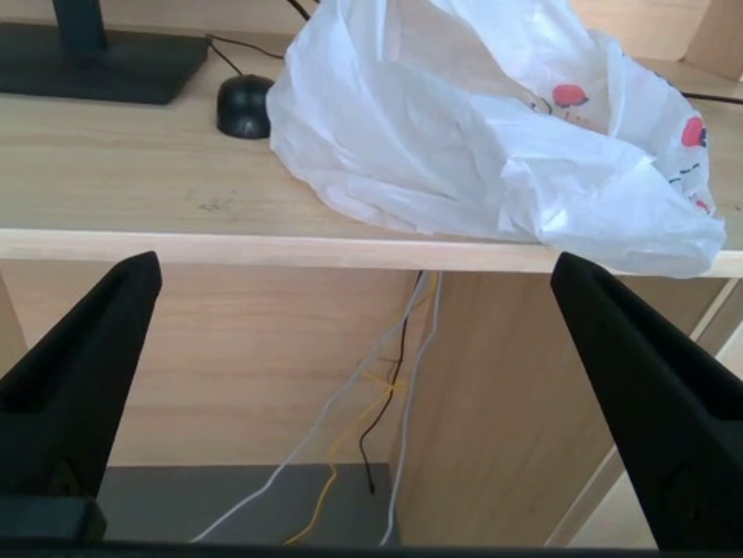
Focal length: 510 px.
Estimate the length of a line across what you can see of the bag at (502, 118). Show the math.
Physical size ≈ 28.5 cm
Edges: (278, 77), (707, 157)
Size in the image = √((707 - 278)² + (157 - 77)²) = 436 px
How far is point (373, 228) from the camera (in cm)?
27.6
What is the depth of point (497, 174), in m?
0.202
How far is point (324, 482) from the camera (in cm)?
104.2
